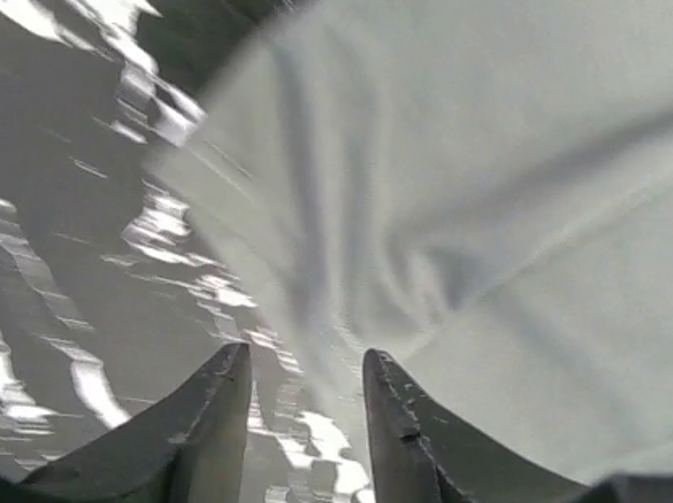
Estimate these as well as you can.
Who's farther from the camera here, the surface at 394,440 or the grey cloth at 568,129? Comparing the surface at 394,440 with the grey cloth at 568,129, the object at greater depth is the grey cloth at 568,129.
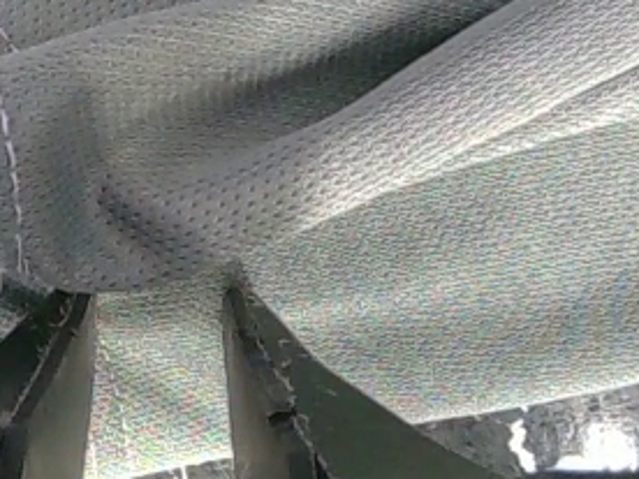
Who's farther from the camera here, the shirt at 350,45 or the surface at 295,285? Comparing the shirt at 350,45 with the surface at 295,285, the object at greater depth is the surface at 295,285.
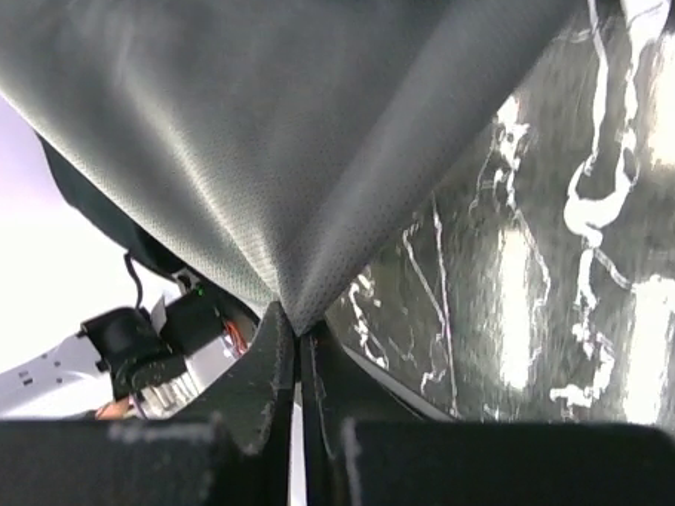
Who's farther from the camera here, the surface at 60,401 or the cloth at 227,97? Comparing the surface at 60,401 with the cloth at 227,97, the object at greater depth is the surface at 60,401.
